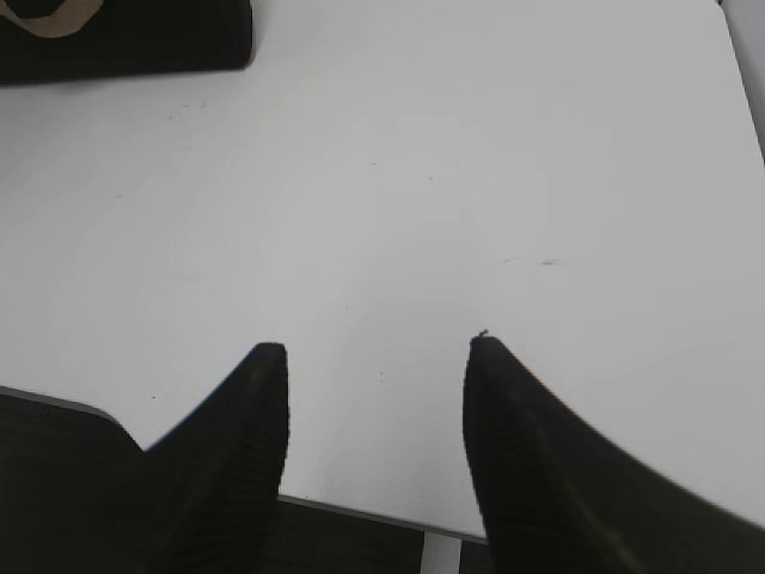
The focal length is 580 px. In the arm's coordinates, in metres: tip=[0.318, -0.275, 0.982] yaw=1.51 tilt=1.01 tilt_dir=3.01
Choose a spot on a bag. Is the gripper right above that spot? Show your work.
Bag: at (133, 41)
Spot straight below the gripper: (331, 545)
Offset right in the picture ≈ -0.155 m
Offset up in the picture ≈ 0.333 m
Picture right, in the arm's axes = (cos(yaw), sin(yaw)) = (cos(1.51), sin(1.51)) = (0.061, 0.998)
Picture up, in the arm's axes = (-sin(yaw), cos(yaw)) = (-0.998, 0.061)
Move = offset right × picture right + offset up × picture up = -0.155 × (0.061, 0.998) + 0.333 × (-0.998, 0.061) = (-0.342, -0.134) m
Goal = tip + move = (0.318, -0.275) + (-0.342, -0.134) = (-0.024, -0.409) m
Distance to move = √((-0.342)² + (-0.134)²) = 0.367 m
Lined up (within 0.02 m)? 0.367 ≥ 0.02, so no
